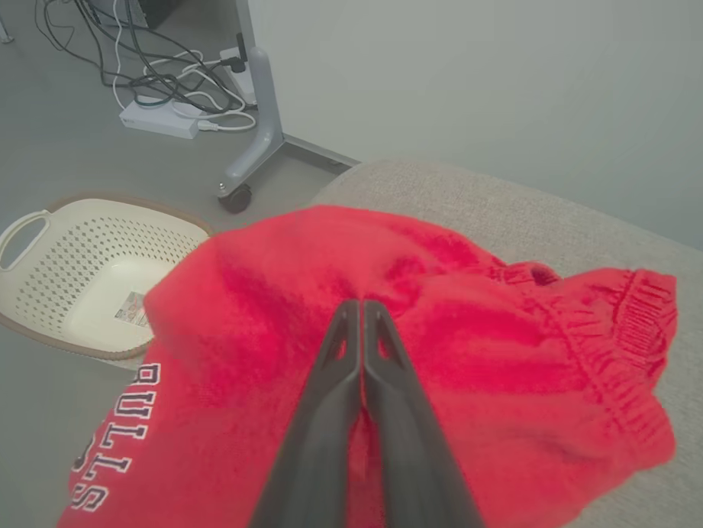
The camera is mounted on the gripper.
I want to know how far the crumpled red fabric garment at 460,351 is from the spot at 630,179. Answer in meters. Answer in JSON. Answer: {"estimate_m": 0.501}
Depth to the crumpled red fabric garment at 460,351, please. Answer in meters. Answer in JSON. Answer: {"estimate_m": 0.147}
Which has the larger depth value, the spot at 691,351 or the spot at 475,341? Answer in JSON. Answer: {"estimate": "spot at 691,351"}
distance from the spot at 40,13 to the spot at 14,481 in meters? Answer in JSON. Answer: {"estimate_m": 1.361}
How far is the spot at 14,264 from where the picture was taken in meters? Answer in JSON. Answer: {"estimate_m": 0.537}
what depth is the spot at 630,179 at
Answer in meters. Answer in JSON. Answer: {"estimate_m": 0.487}
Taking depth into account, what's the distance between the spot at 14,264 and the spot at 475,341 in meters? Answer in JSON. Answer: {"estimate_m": 0.654}
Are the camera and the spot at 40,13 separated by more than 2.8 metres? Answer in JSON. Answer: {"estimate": false}
